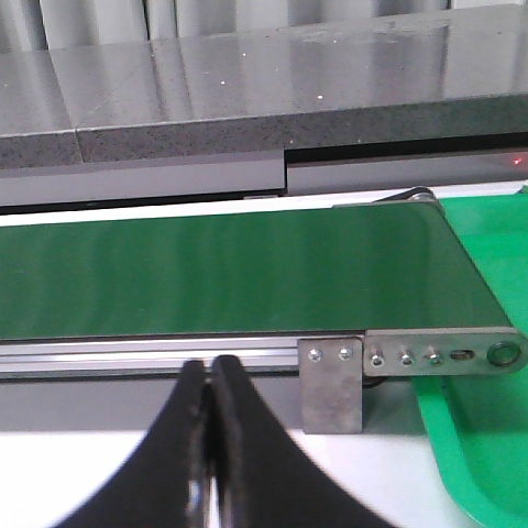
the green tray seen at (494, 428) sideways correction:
6.1 inches to the right
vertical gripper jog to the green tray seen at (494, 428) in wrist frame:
5.0 inches down
